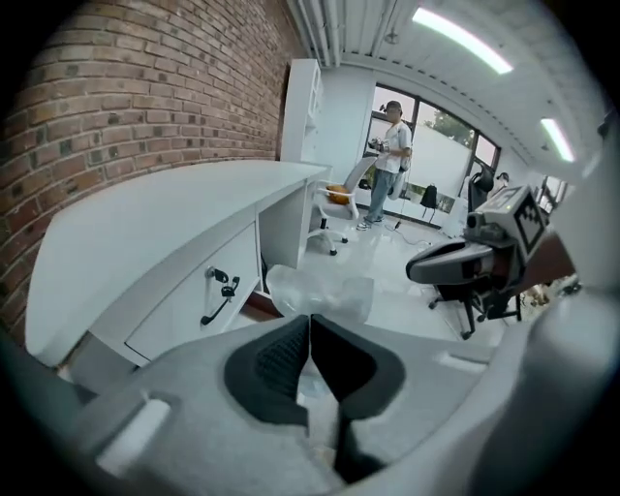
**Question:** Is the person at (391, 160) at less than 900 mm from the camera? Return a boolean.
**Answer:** False

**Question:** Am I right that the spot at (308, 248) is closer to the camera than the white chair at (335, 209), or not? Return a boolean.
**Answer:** False

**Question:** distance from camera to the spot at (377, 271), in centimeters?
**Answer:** Its depth is about 124.4 cm.

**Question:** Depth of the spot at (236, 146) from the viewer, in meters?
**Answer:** 0.843 m, roughly.

